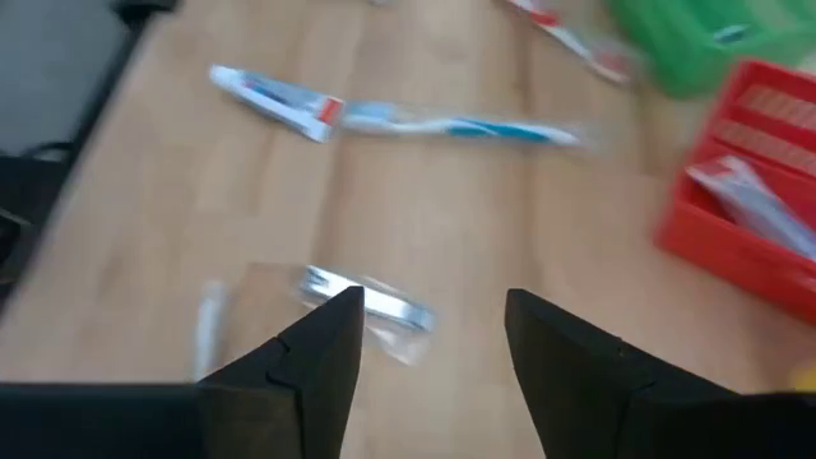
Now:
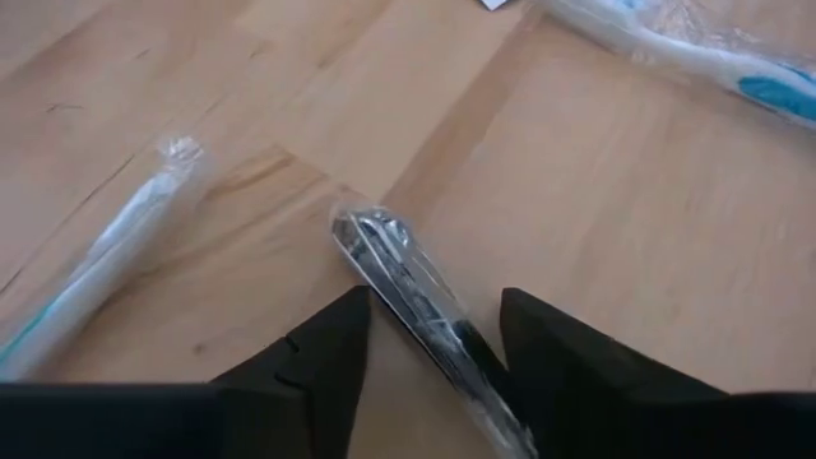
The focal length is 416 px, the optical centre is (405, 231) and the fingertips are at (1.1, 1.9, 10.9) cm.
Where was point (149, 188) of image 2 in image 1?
[209, 309]
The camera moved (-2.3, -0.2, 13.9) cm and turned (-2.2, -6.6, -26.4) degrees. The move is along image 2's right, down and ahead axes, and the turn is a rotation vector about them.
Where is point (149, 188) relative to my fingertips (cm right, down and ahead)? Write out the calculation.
Match in image 1: (209, 309)
Lens distortion: small
Without the rotation = (209, 309) rotated by (2.2, 6.6, 26.4) degrees = (254, 210)
Shift in x = 254 - 149 = 105 px
Pixels from centre = 254 - 405 = -151 px
Depth = (focal length * move right - pixels from centre * move ahead) / shift = (416 * (-2.3) - (-151) * 13.9) / 105 = (-956.8 - (-2098.9)) / 105 = 1142.1 / 105 = 10.9 cm
Right of the camera = (x - centre x) * depth / focal length = (149 - 405) * 10.9 / 416 = -6.7 cm
Down from the camera = (y - centre y) * depth / focal length = (188 - 231) * 10.9 / 416 = -1.1 cm
Offset = (right, down, depth) - fingertips = (-6.7, -1.1, 10.9) - (1.1, 1.9, 10.9) = (-7.8, -3.0, 0.0) cm
Is that point where the fingertips would close? no
